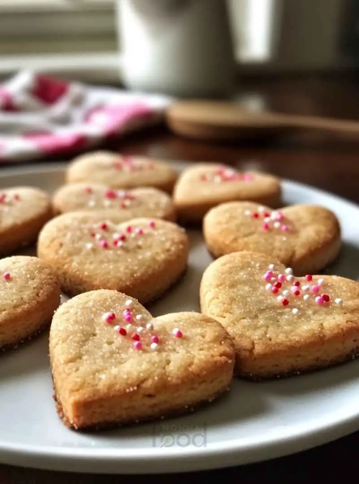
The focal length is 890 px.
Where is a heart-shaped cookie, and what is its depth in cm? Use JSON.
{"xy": [133, 361], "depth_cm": 28.4}
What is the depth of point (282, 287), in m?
0.324
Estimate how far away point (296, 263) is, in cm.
35.1
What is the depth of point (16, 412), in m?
0.284
